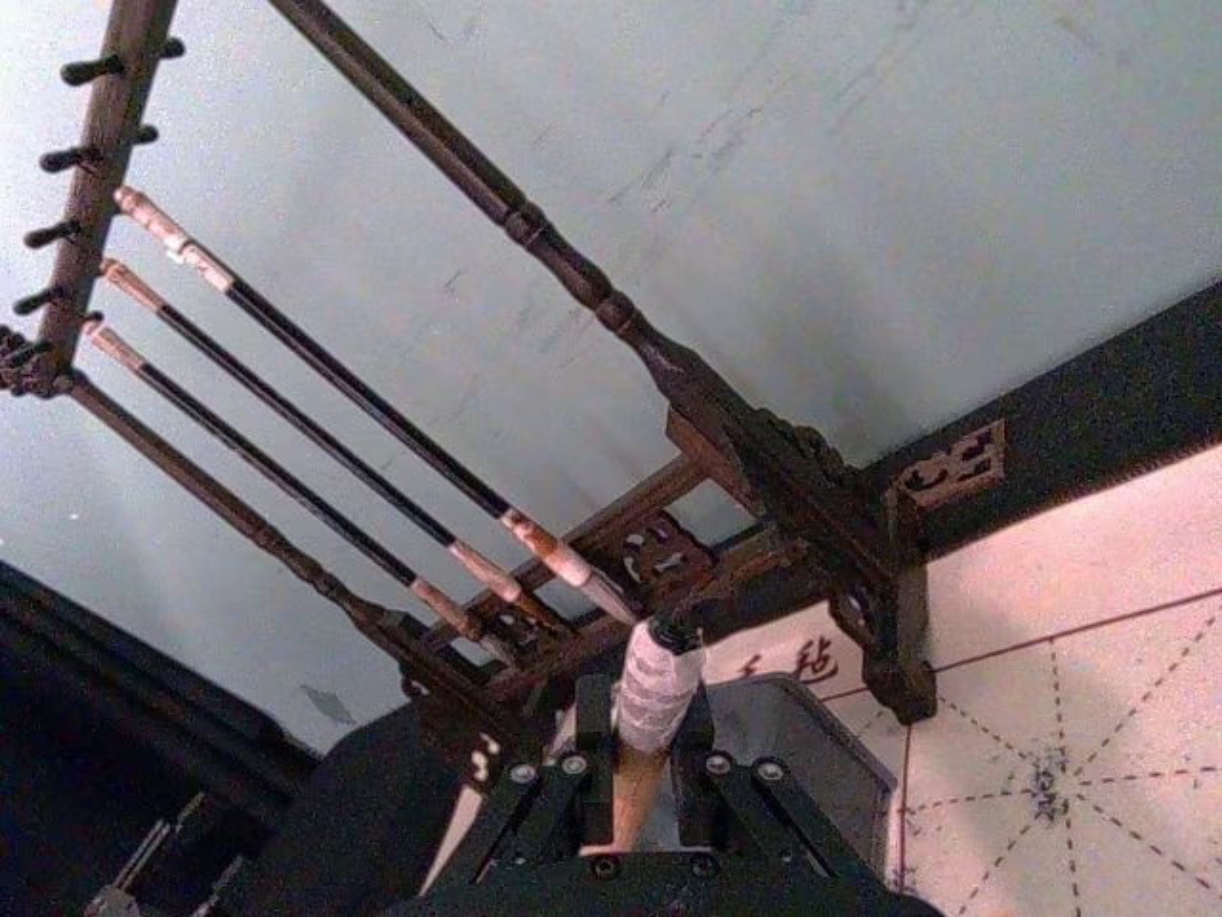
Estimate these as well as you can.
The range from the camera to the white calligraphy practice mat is 20.4 cm.
